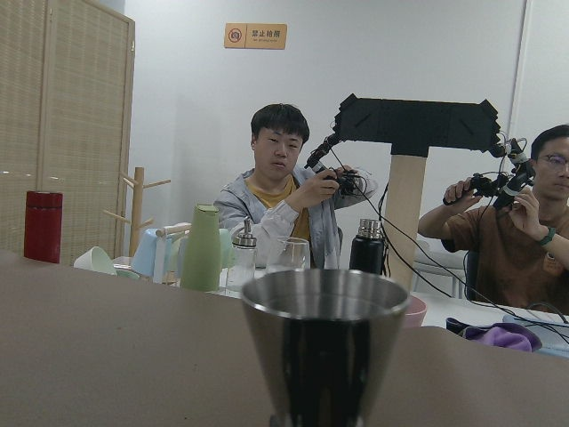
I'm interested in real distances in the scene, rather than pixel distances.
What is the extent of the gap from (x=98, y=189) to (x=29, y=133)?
15.35 inches

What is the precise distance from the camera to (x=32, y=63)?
4.804ft

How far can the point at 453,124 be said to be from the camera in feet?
3.609

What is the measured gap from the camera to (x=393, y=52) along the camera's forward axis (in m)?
2.385

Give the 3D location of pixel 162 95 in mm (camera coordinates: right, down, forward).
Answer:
(-807, -790, 2718)

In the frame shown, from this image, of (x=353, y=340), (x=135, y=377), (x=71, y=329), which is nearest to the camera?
(x=353, y=340)

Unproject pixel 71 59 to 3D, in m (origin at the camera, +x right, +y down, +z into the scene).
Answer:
(-0.837, -0.615, 1.617)

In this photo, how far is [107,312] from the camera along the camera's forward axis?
537 mm

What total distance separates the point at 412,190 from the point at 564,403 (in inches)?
30.56

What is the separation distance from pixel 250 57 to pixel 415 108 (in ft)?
5.617

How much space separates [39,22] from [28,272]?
120.0cm

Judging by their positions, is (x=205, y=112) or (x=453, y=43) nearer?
(x=453, y=43)

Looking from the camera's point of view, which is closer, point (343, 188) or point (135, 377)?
point (135, 377)

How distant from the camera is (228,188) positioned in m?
1.541

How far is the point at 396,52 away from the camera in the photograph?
2382 mm

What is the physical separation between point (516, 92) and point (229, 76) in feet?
5.449

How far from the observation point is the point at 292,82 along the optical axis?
8.286 ft

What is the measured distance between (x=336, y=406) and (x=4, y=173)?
160.5 centimetres

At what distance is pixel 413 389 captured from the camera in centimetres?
41.1

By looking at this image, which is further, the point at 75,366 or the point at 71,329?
the point at 71,329

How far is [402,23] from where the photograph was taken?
2363mm

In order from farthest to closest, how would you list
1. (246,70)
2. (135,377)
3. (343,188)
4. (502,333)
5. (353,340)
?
(246,70) > (343,188) > (502,333) > (135,377) > (353,340)

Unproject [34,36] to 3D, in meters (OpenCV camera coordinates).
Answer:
(-0.886, -0.635, 1.452)
